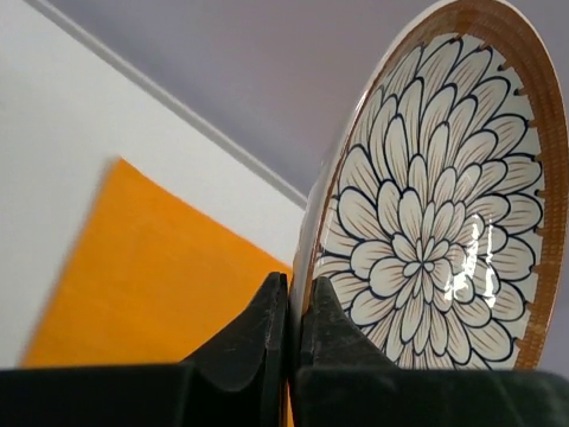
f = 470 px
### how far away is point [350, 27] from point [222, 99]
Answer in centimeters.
18.9 centimeters

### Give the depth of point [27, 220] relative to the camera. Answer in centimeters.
40.4 centimeters

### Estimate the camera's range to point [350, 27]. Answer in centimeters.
52.2 centimeters

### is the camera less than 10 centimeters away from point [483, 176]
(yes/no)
No

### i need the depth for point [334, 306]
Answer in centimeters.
11.1 centimeters

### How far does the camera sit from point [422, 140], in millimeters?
190 millimeters

